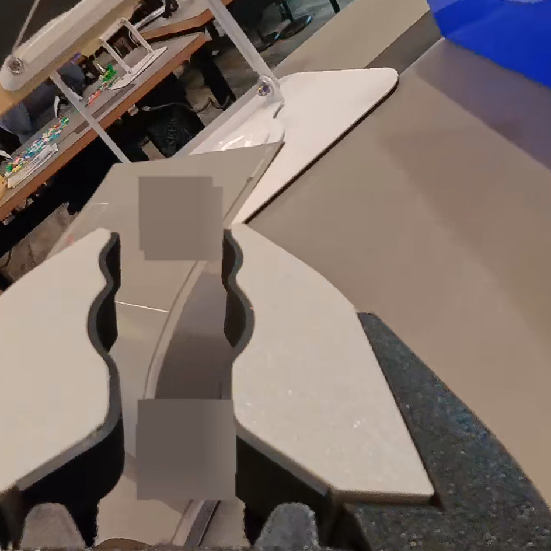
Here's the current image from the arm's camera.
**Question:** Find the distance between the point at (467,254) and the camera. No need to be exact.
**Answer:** about 23 centimetres

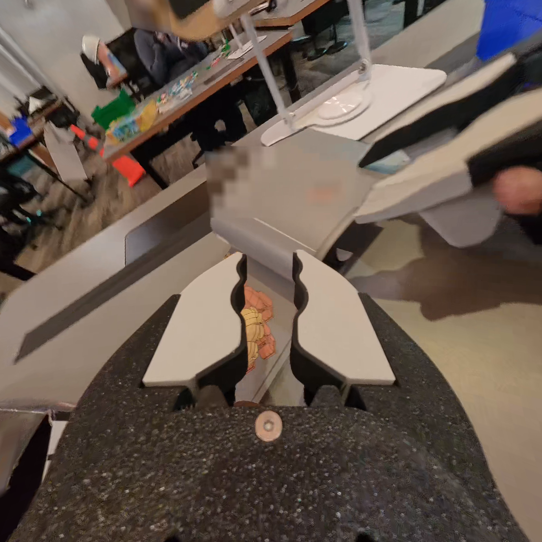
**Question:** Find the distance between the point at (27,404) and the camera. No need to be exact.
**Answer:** about 25 centimetres

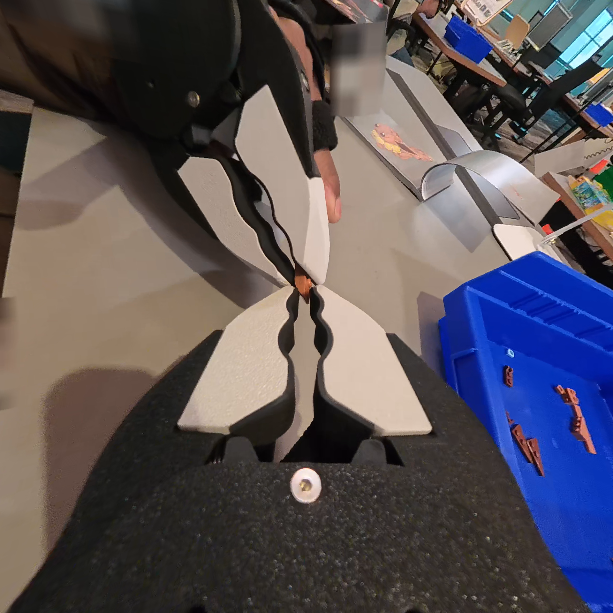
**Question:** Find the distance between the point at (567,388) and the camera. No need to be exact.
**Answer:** about 29 centimetres

